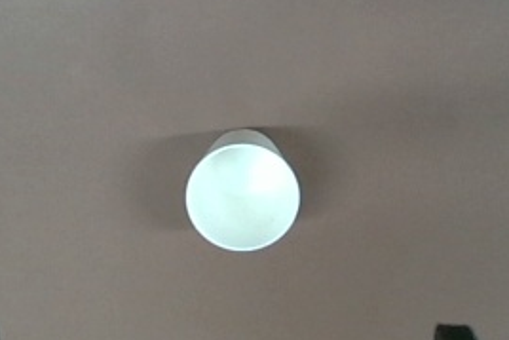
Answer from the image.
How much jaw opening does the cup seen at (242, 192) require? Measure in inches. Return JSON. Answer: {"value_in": 3}
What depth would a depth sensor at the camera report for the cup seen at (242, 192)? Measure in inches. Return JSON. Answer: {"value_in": 20}
